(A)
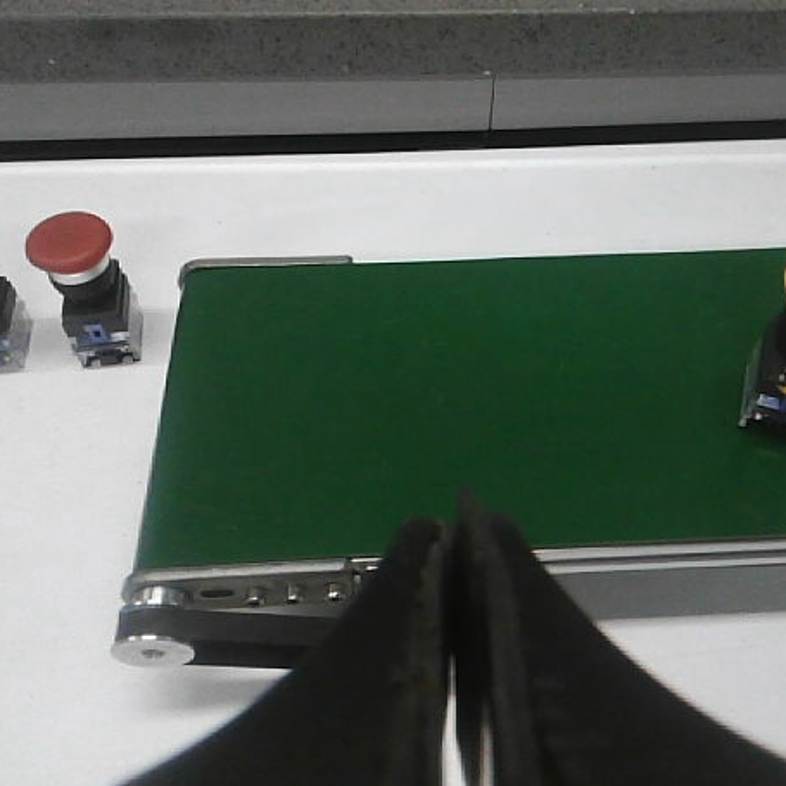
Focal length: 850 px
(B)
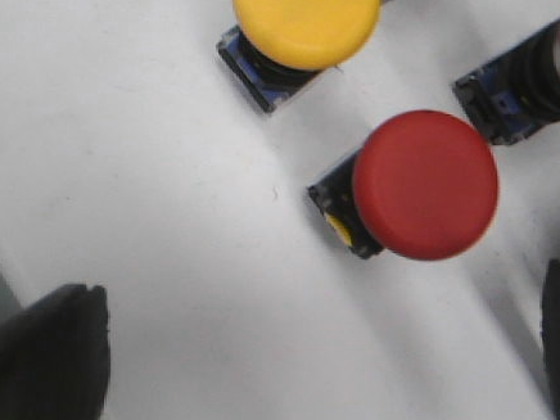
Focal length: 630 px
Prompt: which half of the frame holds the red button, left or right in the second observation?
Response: right

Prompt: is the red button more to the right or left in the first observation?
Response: left

